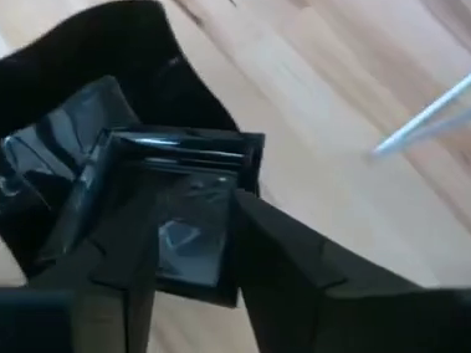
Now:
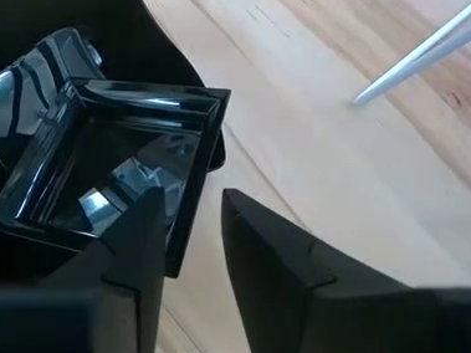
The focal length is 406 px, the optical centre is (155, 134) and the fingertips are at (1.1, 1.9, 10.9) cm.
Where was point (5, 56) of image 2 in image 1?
[50, 100]
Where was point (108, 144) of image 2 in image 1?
[145, 185]
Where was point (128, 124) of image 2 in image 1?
[165, 166]
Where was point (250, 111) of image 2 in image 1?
[276, 157]
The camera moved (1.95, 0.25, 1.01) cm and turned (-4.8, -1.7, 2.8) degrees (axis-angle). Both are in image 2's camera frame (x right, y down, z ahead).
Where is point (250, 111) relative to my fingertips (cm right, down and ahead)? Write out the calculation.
Same point in image 1: (276, 157)
Lens distortion: small
Without the rotation = (276, 157) rotated by (4.8, 1.7, -2.8) degrees = (289, 117)
Shift in x = 289 - 250 = 39 px
Pixels from centre = 289 - 155 = 134 px
Depth = (focal length * move right - pixels from centre * move ahead) / shift = (406 * 1.95 - 134 * 1.01) / 39 = (791.7 - 135.34) / 39 = 656.36 / 39 = 16.8 cm
Right of the camera = (x - centre x) * depth / focal length = (250 - 155) * 16.8 / 406 = 3.9 cm
Down from the camera = (y - centre y) * depth / focal length = (111 - 134) * 16.8 / 406 = -1.0 cm
From the fingertips = (right, down, depth) - fingertips = (3.9, -1.0, 16.8) - (1.1, 1.9, 10.9) = (2.8, -2.9, 5.9) cm
Between the fingers? no
